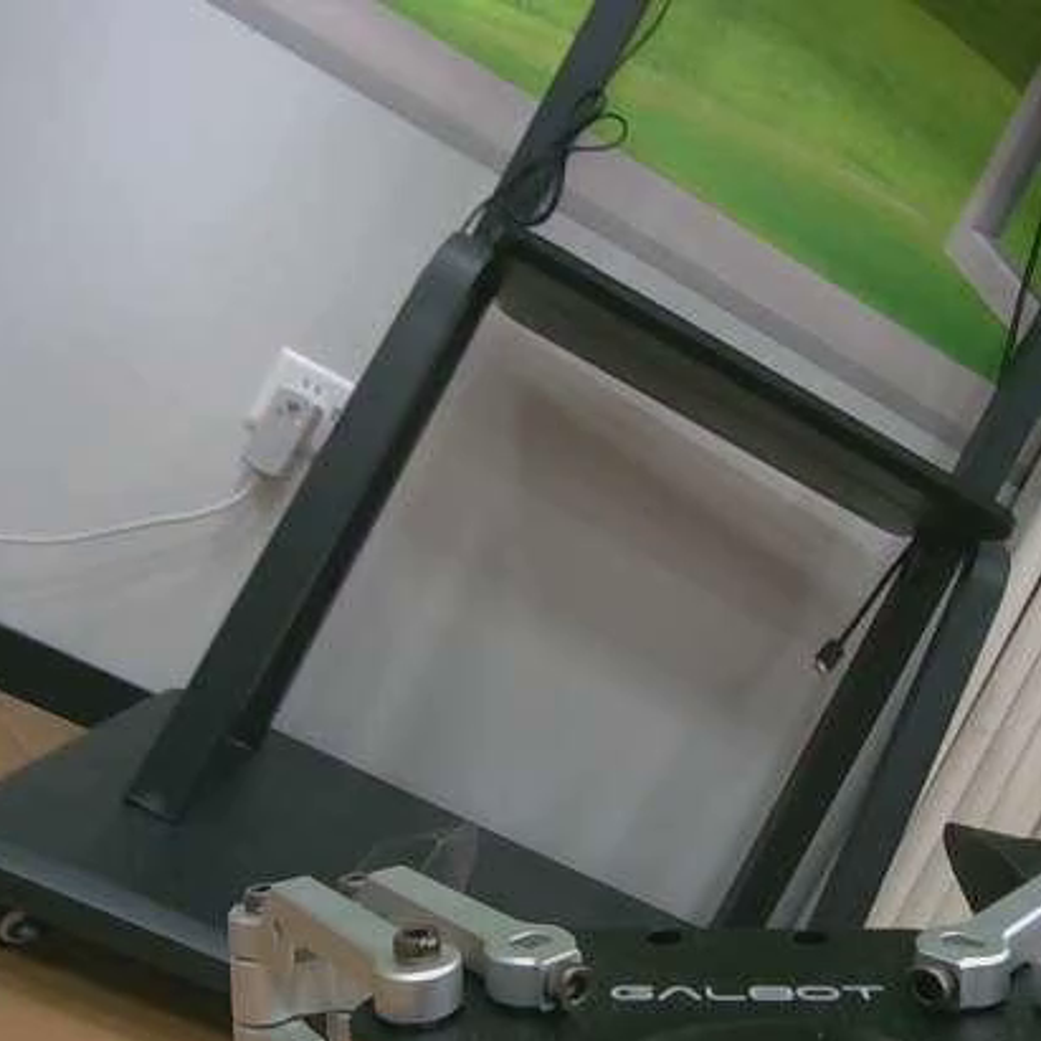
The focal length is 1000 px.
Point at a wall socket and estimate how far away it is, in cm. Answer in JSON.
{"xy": [302, 398], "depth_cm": 95.9}
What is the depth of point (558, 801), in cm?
108.5
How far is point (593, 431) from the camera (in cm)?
103.7
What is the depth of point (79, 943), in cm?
67.1
